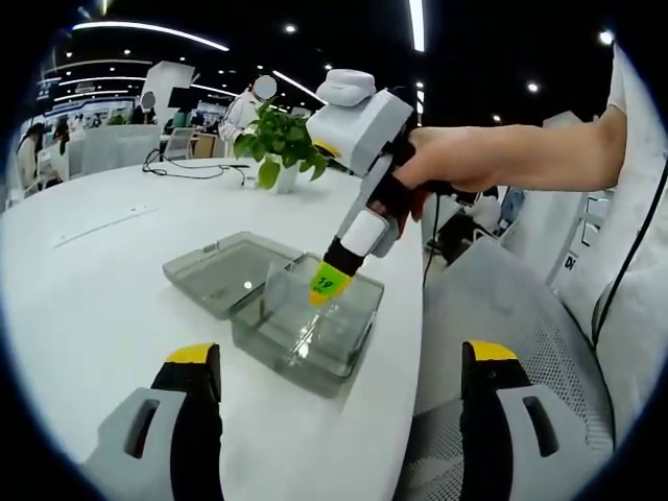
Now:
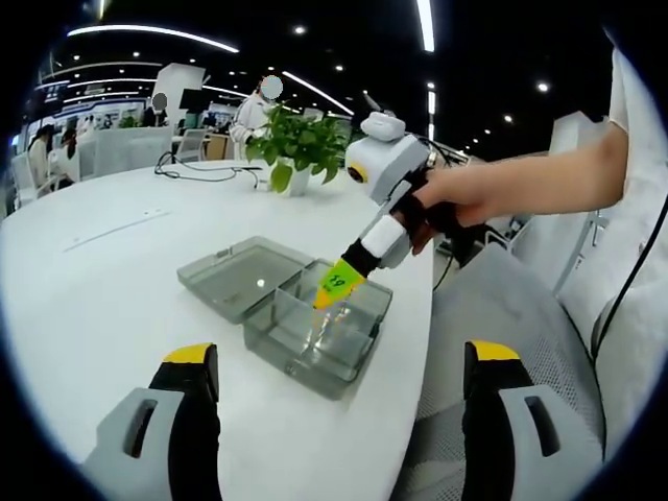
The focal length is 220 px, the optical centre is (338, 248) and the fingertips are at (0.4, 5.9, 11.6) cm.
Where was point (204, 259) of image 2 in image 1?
[190, 254]
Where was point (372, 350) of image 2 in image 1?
[365, 345]
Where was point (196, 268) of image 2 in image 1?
[183, 264]
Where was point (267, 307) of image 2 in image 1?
[255, 302]
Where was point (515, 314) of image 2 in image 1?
[505, 310]
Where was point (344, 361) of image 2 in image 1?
[338, 357]
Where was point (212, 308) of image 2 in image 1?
[198, 303]
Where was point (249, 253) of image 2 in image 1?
[237, 247]
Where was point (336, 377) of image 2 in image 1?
[330, 373]
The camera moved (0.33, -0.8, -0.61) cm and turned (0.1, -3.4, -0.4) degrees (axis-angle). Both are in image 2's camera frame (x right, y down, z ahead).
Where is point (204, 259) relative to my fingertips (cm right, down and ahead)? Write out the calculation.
In image 1: (190, 254)
Lens distortion: too large to triangulate
Depth by eye ≈ 24.9 cm
Right of the camera ≈ -17.7 cm
Down from the camera ≈ 1.4 cm
From the fingertips = (right, down, depth) - fingertips = (-17.7, 1.4, 24.9) - (0.4, 5.9, 11.6) = (-18.1, -4.5, 13.3) cm
Between the fingers? no
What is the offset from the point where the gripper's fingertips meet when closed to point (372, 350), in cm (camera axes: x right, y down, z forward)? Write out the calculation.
In image 1: (365, 345)
Lens distortion: small
Corrected for the turn = (365, 345) rotated by (-0.1, 3.4, 0.4) degrees = (378, 347)
Disparity in x = 378 - 372 = 6 px, too small to triangulate
Depth by eye ≈ 24.0 cm
Right of the camera ≈ 4.0 cm
Down from the camera ≈ 12.1 cm
From the fingertips = (right, down, depth) - fingertips = (4.0, 12.1, 24.0) - (0.4, 5.9, 11.6) = (3.6, 6.2, 12.4) cm
Between the fingers? no
